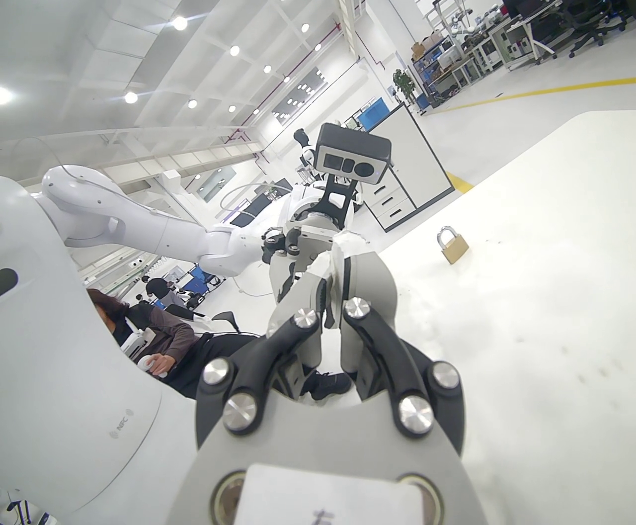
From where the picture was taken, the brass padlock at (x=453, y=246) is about 0.41 m away.
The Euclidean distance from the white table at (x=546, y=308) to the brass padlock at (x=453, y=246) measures 0.17 m.
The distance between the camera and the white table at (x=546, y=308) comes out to 0.25 m.
